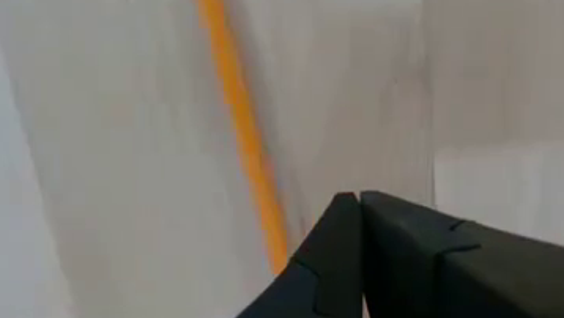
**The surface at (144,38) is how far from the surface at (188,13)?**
around 17 mm

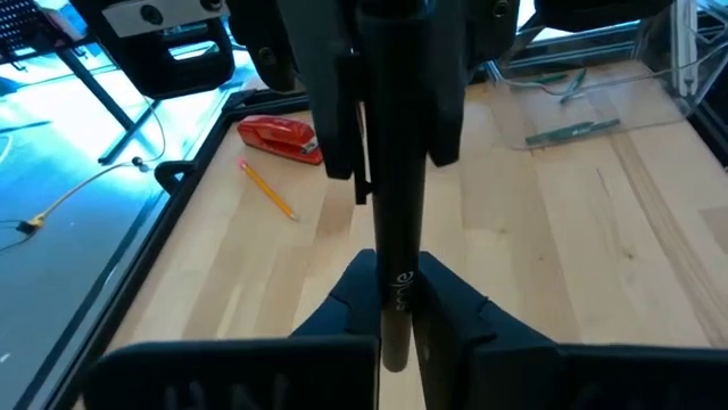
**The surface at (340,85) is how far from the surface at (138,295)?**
around 541 mm

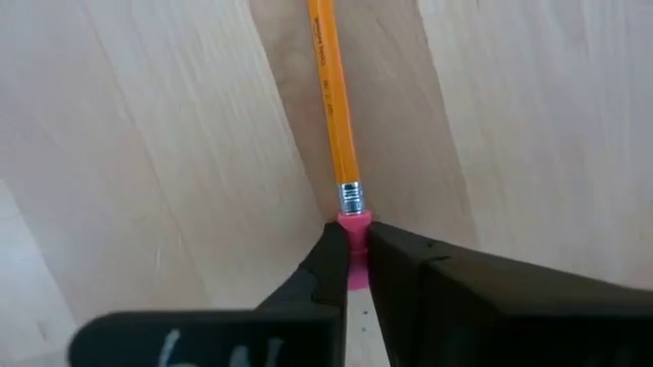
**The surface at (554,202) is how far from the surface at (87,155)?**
around 139 mm

